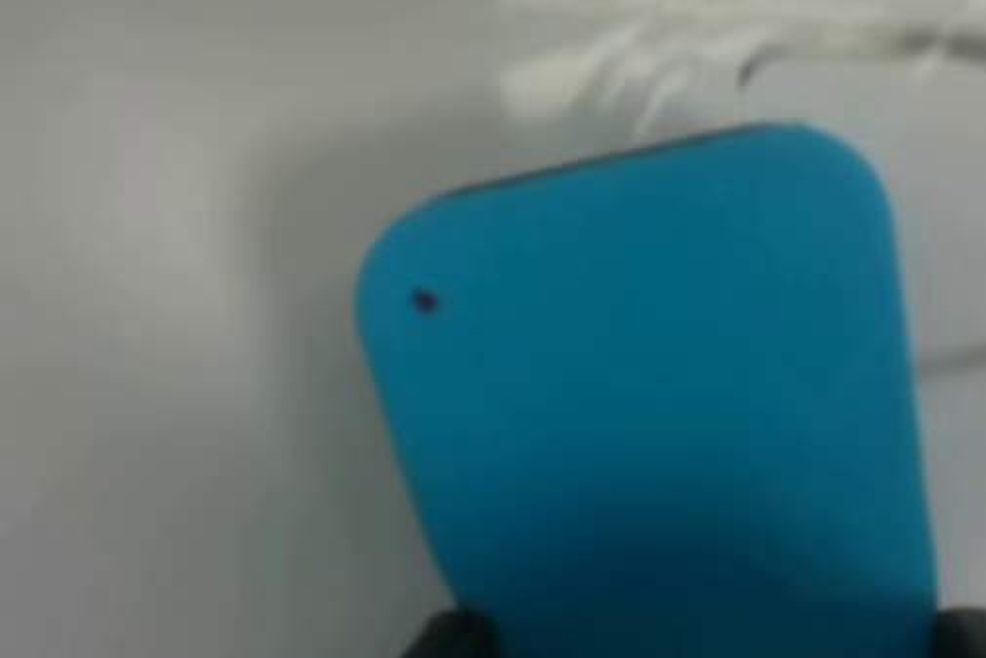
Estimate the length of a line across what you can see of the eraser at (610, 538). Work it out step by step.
Physical size: about 4.8 cm
Endpoints: (437, 559), (923, 503)
Size in the image = sqrt((923 - 437)^2 + (559 - 503)^2) = 489 px
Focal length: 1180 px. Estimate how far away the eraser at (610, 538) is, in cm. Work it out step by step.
Depth = focal length * physical size / size in the image = 1180 * 4.8 / 489 = 11.6 cm
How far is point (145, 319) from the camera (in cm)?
12.6
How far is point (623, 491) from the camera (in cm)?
11.6
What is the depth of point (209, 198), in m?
0.126
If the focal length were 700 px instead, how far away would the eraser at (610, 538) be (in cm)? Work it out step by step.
Depth = focal length * physical size / size in the image = 700 * 4.8 / 489 = 6.9 cm
